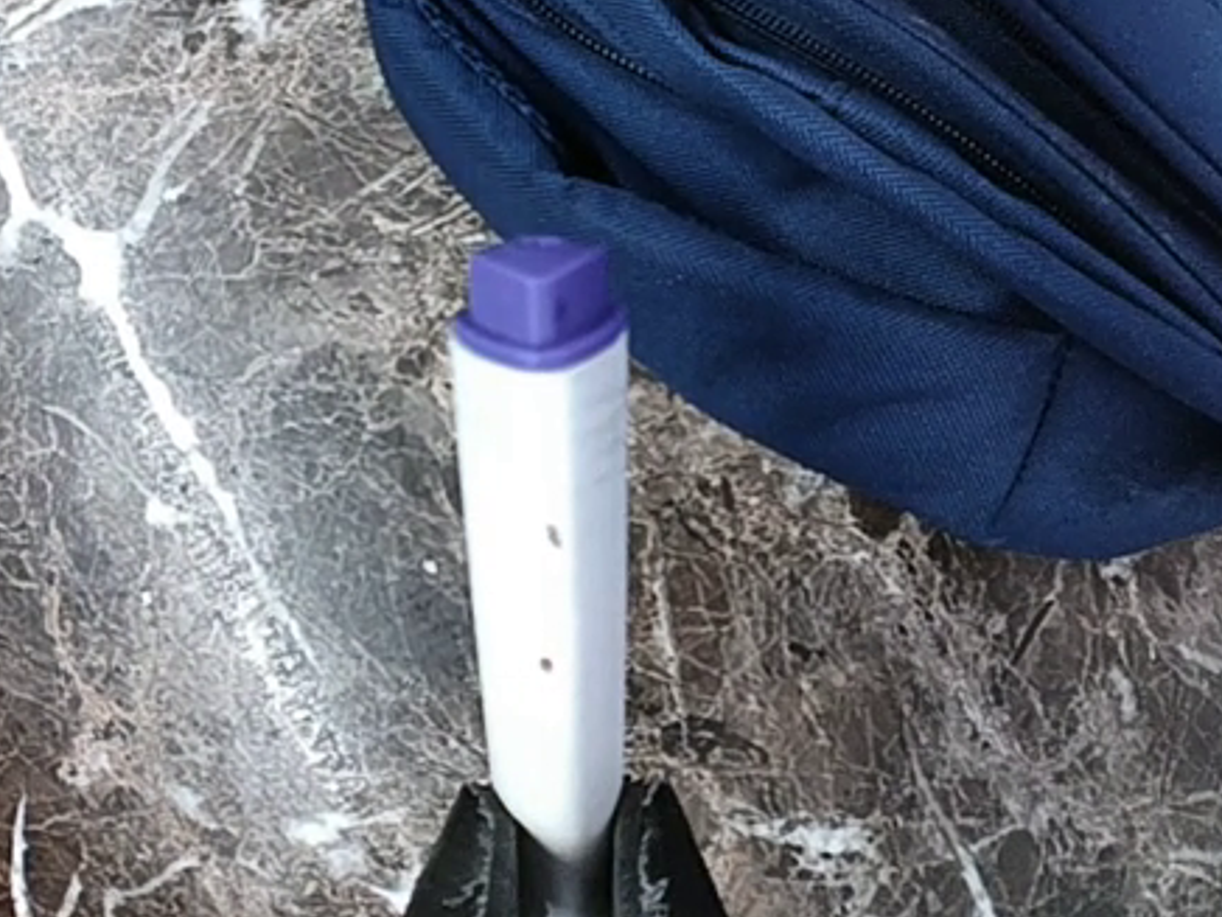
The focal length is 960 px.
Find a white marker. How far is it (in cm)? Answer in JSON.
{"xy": [539, 346], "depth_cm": 6.7}
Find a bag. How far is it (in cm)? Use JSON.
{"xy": [999, 105], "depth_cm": 13.3}
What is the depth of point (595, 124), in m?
0.151
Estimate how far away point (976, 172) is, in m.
0.133
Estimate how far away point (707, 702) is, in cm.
18.9
